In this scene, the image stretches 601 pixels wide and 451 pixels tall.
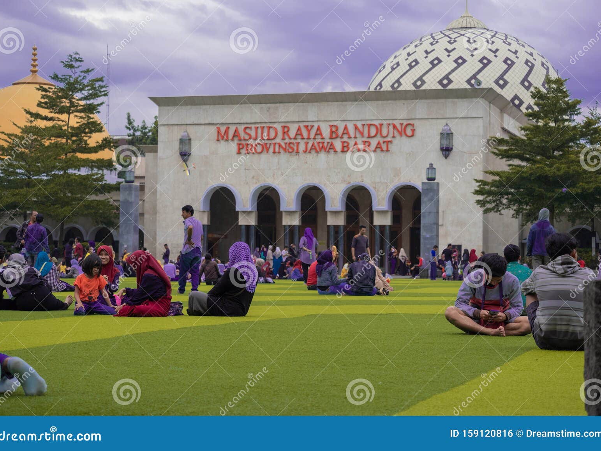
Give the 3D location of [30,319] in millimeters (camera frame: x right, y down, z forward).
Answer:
(-3554, 1238, 10898)

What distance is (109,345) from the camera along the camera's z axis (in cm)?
792

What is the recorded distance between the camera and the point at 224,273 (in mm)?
10940

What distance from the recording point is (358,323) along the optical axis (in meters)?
10.7

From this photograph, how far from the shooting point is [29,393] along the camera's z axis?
503 centimetres

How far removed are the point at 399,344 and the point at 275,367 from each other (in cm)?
206

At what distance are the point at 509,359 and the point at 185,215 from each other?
885 cm

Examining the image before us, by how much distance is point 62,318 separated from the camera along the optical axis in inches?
443

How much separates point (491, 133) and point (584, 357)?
3685 centimetres

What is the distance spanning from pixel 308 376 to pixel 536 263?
9.86 m

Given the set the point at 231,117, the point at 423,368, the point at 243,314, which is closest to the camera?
the point at 423,368

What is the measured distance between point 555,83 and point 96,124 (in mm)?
23810

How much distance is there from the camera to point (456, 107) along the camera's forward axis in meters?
38.5

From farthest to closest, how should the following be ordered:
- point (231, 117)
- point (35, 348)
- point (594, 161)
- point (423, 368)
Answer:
1. point (231, 117)
2. point (594, 161)
3. point (35, 348)
4. point (423, 368)

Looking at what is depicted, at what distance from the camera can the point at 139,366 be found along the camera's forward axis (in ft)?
21.2

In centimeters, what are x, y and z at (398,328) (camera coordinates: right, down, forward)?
(118, 124, 995)

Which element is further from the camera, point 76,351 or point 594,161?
point 594,161

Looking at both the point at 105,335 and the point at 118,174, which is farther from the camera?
the point at 118,174

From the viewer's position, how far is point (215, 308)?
37.8ft

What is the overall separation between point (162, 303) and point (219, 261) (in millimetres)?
17025

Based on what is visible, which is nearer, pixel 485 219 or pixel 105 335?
pixel 105 335

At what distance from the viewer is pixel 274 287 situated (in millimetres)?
22173

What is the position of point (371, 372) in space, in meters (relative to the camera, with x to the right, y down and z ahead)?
(0.53, 1.09, 6.14)
